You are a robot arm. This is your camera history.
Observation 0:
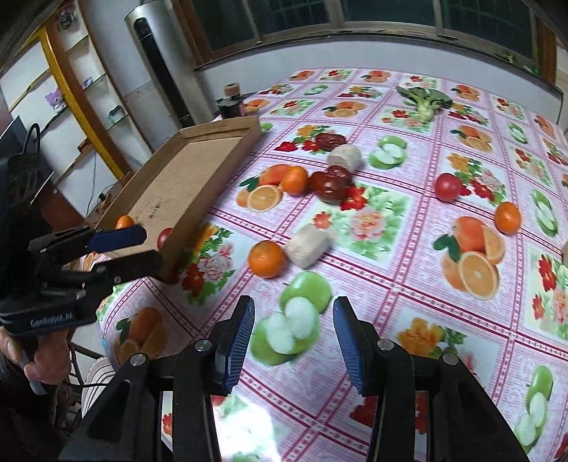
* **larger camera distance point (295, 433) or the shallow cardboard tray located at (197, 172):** the shallow cardboard tray located at (197, 172)
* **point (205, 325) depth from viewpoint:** 18.5 centimetres
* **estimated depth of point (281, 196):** 26.9 centimetres
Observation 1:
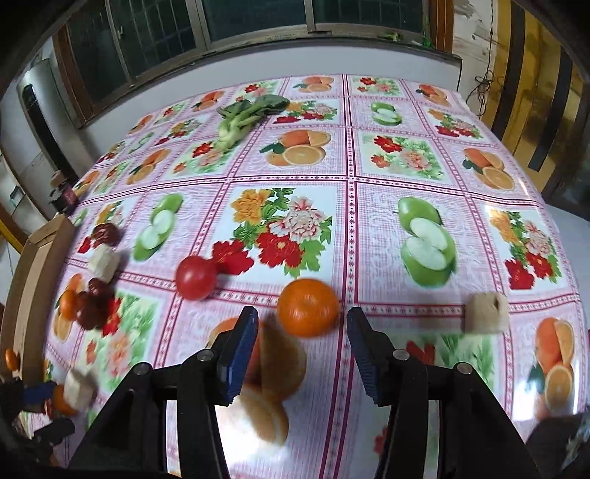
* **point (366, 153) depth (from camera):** 22.6 centimetres
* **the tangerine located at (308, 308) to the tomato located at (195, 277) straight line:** 7.5 centimetres
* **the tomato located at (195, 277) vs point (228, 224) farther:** point (228, 224)
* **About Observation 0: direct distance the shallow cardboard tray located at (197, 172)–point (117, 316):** 25.2 centimetres
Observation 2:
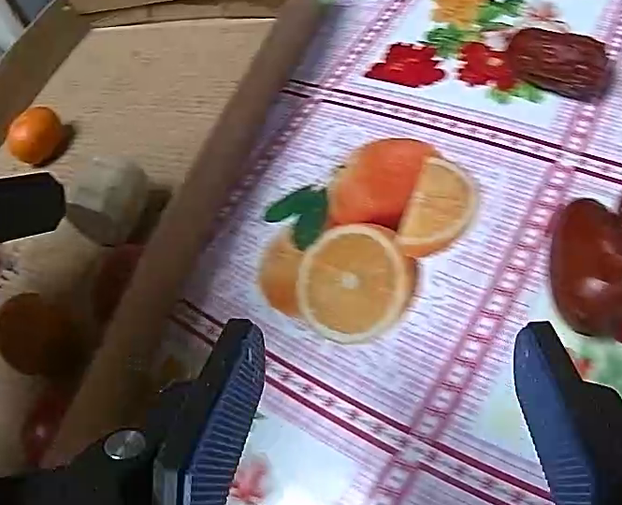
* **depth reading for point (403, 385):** 18.1 centimetres
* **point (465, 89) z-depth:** 24.1 centimetres
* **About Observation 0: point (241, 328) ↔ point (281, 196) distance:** 19.6 centimetres
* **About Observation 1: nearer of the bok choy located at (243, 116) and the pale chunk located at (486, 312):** the pale chunk
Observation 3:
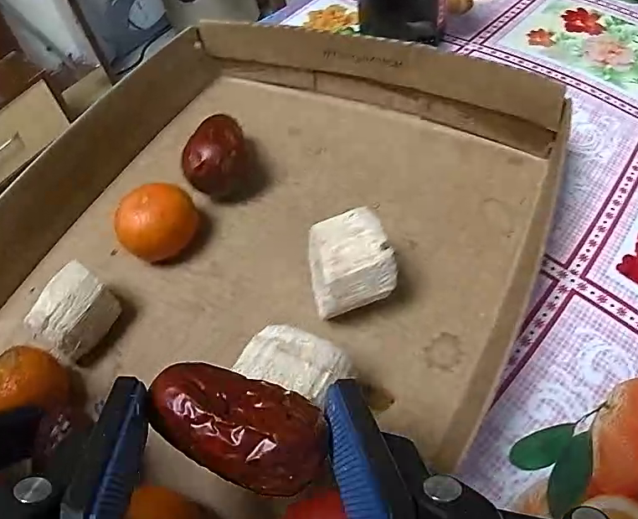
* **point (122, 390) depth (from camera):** 10.6 centimetres
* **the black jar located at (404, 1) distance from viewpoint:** 26.6 centimetres
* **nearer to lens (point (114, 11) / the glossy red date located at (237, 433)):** the glossy red date located at (237, 433)
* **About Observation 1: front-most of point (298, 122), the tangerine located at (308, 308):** the tangerine located at (308, 308)
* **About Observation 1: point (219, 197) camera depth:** 20.8 centimetres
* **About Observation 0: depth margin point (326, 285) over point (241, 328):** 9.2 centimetres
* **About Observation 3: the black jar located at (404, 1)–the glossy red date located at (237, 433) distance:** 25.3 centimetres
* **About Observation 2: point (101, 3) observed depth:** 35.7 centimetres
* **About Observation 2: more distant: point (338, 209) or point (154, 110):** point (154, 110)
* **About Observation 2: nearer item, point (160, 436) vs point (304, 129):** point (160, 436)
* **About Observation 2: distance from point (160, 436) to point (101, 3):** 35.8 centimetres
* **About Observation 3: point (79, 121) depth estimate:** 22.7 centimetres
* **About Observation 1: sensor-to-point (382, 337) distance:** 8.8 centimetres
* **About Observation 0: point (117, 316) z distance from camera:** 20.8 centimetres
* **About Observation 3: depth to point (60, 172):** 22.4 centimetres
